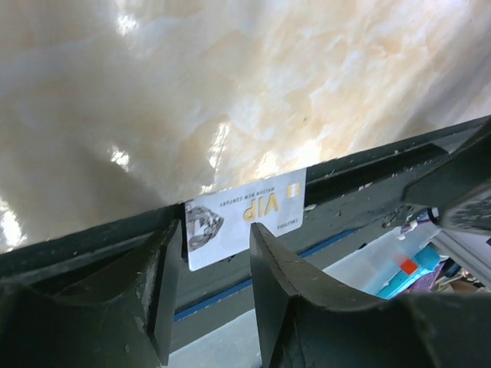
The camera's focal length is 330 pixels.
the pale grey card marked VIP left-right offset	3.0 cm right
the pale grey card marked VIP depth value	18.9 cm
